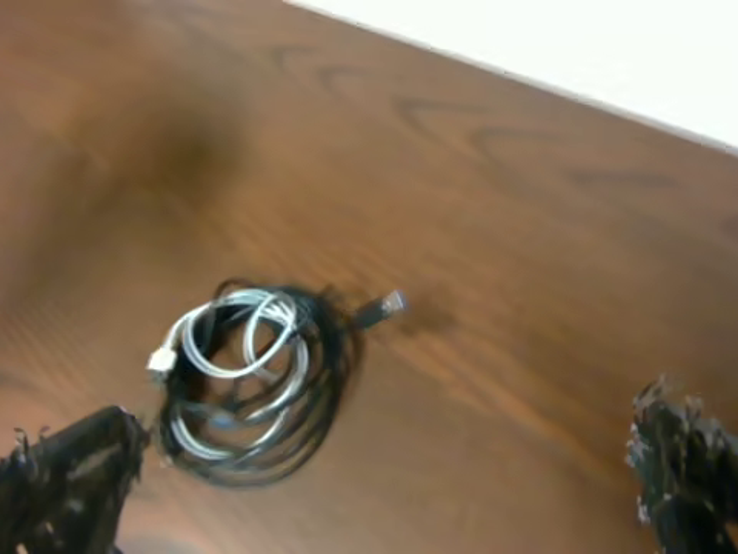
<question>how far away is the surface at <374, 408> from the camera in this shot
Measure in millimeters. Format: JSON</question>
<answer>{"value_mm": 369}</answer>
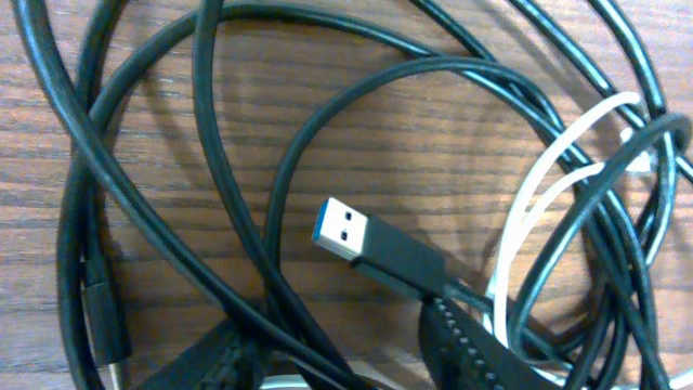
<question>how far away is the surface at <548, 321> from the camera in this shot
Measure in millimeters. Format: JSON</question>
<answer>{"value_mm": 126}</answer>
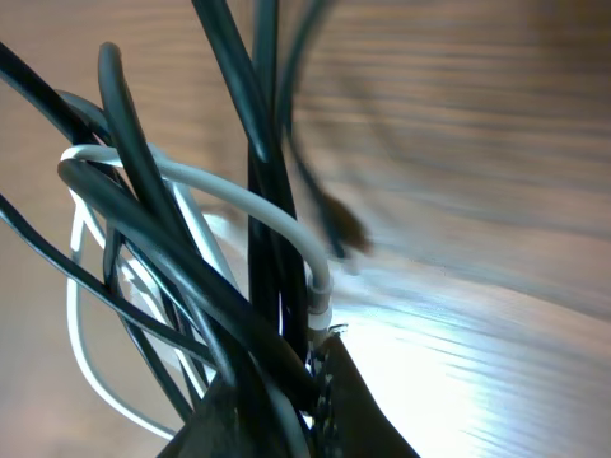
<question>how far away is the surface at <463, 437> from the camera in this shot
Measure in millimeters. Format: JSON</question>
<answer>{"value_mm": 190}</answer>
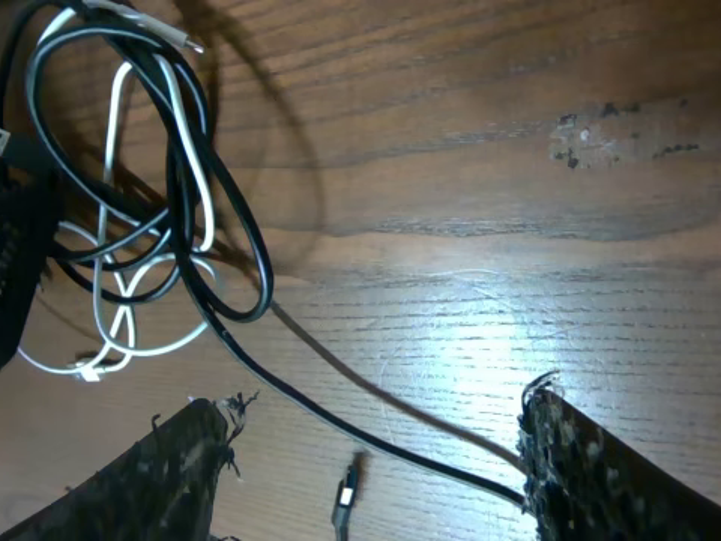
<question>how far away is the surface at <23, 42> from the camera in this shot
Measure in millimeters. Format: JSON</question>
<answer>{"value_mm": 229}</answer>
